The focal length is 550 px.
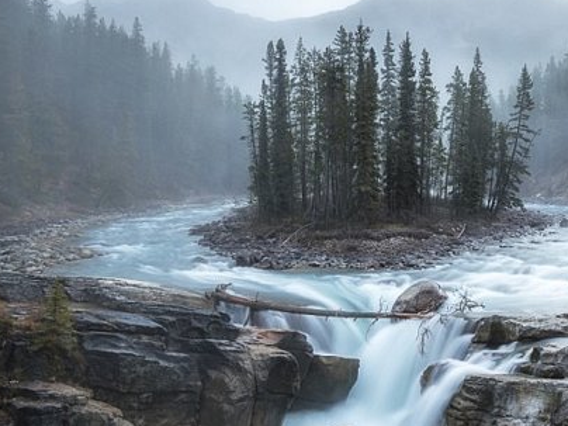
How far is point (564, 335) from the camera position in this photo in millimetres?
14146

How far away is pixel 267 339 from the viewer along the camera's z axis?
15.6 m

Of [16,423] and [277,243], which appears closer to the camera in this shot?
[16,423]

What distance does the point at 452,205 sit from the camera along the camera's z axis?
54.8 m

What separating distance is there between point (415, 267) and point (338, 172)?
16665 millimetres

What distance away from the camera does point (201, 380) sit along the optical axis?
13.3 metres

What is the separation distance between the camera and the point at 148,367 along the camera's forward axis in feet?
41.7

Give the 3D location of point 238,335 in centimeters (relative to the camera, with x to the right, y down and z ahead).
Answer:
(-109, 320, 1485)

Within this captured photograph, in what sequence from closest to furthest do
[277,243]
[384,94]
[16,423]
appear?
[16,423], [277,243], [384,94]

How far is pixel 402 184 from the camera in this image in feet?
161

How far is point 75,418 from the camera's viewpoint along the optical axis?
1122cm

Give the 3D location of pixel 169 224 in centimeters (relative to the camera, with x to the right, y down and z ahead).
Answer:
(-1106, 118, 5917)

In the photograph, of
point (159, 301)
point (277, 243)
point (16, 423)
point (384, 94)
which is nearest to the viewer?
point (16, 423)

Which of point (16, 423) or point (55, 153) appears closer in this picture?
point (16, 423)

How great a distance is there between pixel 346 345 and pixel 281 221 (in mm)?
31427

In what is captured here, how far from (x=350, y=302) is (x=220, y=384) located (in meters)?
11.2

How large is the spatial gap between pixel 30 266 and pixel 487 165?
1726 inches

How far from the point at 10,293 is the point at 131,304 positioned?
271cm

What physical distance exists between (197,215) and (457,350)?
56318mm

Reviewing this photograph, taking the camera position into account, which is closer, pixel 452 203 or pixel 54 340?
pixel 54 340

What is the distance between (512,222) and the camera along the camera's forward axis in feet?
171

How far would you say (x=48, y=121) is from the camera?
79.3 meters

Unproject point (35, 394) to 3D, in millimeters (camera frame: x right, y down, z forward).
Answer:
(-4494, 3401, 11370)
